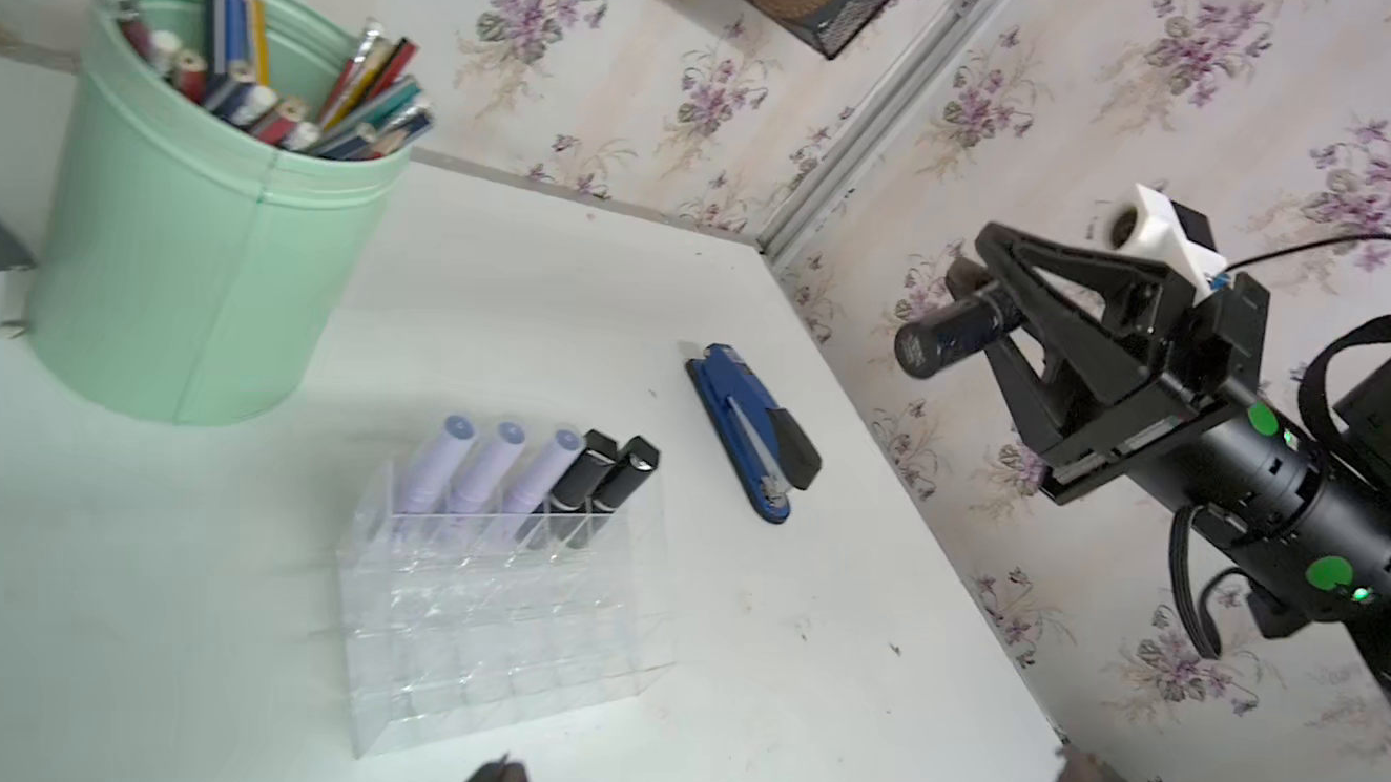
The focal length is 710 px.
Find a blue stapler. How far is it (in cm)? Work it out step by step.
Pixel: (751, 448)
Edge pixels: (716, 343), (790, 492)
Span in the image = √((790 − 716)² + (492 − 343)²) = 166 px
True span ≈ 13.8 cm
Depth = focal length × true span ÷ span in the image = 710 × 13.8 ÷ 166 = 59.0 cm
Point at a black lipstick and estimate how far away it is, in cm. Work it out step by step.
Pixel: (953, 333)
Edge pixels: (898, 361), (1010, 300)
Span in the image = √((1010 − 898)² + (361 − 300)²) = 128 px
True span ≈ 5.1 cm
Depth = focal length × true span ÷ span in the image = 710 × 5.1 ÷ 128 = 28.3 cm
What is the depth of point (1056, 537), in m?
0.783
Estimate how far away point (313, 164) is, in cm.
25.9
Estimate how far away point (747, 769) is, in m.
0.422
